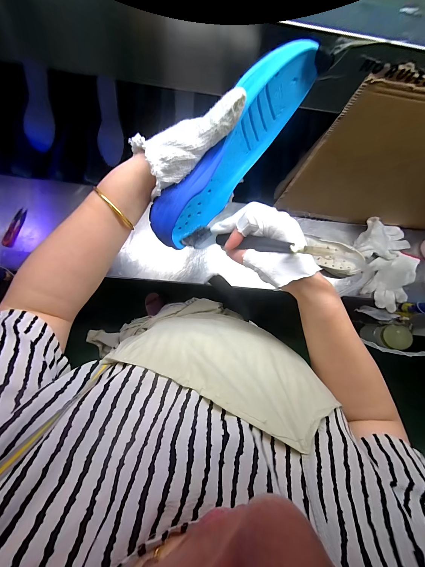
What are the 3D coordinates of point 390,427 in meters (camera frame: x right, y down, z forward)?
(0.205, 0.166, 0.271)

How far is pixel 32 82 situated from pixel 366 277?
1014mm

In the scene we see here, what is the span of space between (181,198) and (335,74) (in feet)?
0.802

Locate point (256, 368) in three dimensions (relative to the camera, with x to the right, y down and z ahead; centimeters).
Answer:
(4.6, 8.8, 24.4)

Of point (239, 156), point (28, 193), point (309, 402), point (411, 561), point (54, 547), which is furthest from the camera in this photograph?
point (28, 193)

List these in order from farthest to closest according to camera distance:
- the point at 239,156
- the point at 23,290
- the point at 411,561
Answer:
the point at 239,156, the point at 23,290, the point at 411,561

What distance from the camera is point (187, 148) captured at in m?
0.237

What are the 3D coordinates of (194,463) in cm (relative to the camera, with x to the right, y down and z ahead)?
(-1.1, 11.1, 14.6)

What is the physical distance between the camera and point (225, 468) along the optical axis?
0.154m

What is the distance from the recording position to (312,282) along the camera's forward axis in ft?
0.822

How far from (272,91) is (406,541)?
0.385 metres

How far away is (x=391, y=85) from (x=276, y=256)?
0.877ft

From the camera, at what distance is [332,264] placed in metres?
0.652

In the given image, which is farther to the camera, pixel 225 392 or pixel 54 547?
pixel 225 392

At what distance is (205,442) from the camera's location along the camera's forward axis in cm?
15.7

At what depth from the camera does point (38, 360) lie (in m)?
0.210

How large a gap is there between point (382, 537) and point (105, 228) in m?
0.336

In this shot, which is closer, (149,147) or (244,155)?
(149,147)

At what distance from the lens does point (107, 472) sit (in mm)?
150

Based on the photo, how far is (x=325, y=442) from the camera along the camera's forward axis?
7.79 inches

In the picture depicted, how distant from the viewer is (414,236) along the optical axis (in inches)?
30.54

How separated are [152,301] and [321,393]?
109.1cm
